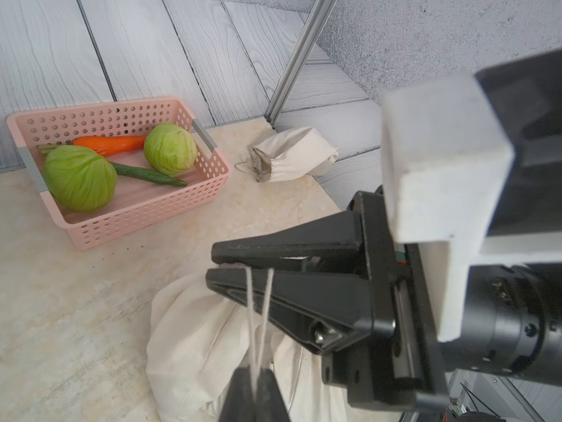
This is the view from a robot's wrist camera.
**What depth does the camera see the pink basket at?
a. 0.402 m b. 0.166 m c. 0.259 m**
a.

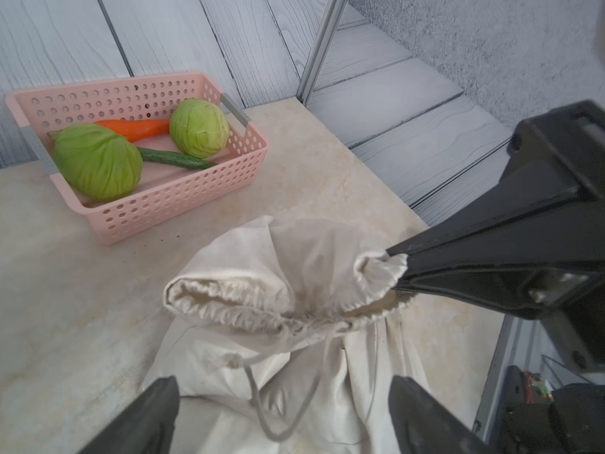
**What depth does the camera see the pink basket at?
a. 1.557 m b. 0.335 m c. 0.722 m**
b.

